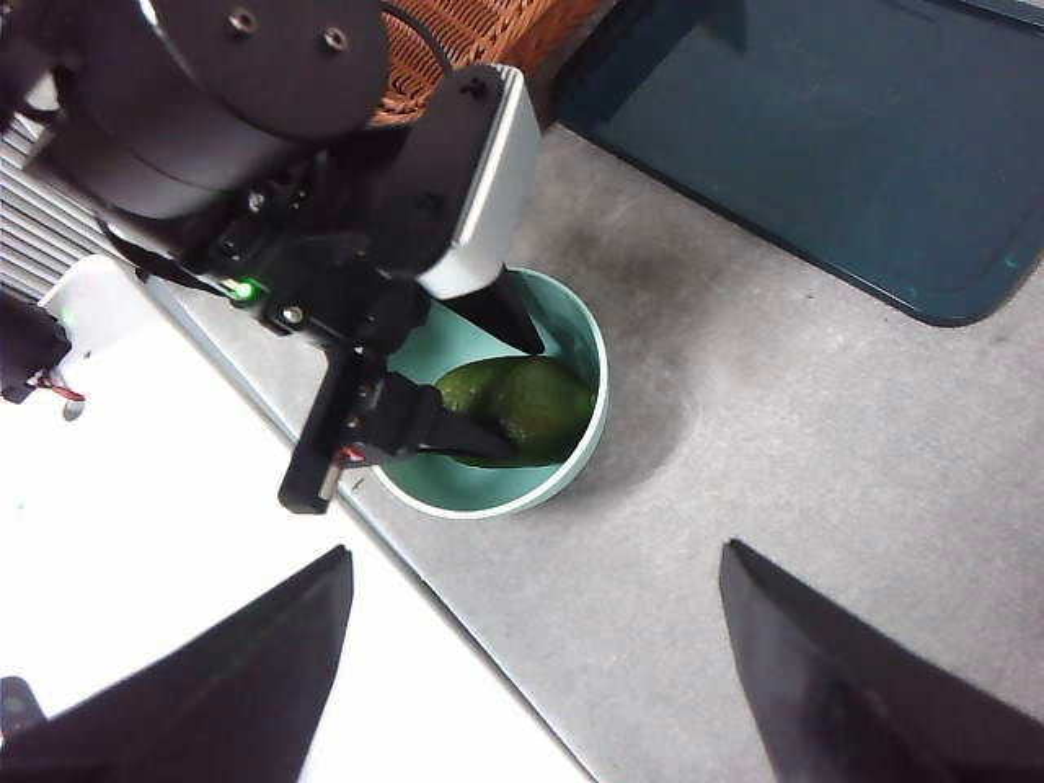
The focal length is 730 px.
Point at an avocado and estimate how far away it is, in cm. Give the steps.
Position in the image: (514, 410)
Endpoints: (514, 356), (519, 465)
Size in pixels = √((519 − 514)² + (465 − 356)²) = 109 px
True size ≈ 5.0 cm
Depth = focal length × true size ÷ size in pixels = 730 × 5.0 ÷ 109 = 33.5 cm
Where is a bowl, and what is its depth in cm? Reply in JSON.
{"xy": [583, 335], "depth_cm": 33.4}
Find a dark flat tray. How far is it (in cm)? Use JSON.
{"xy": [816, 147], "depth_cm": 37.2}
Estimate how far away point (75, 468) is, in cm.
46.9
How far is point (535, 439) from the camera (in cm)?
32.4
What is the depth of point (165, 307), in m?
0.497
